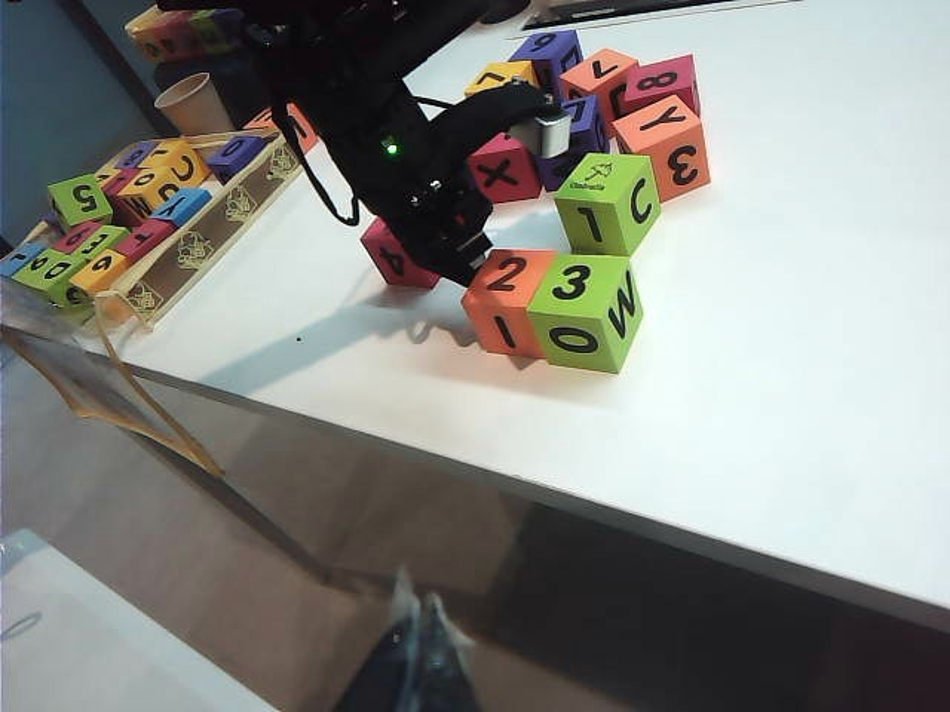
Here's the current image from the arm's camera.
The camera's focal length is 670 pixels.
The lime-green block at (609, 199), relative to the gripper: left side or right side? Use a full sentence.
For alignment with the lime-green block at (609, 199), the direction of travel is right.
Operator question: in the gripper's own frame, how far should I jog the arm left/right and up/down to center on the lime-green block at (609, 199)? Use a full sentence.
It's 85 millimeters right and 66 millimeters down in the gripper's frame.
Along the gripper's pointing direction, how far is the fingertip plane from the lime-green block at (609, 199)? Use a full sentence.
The axial distance from the jaws to the lime-green block at (609, 199) is 378 millimeters.
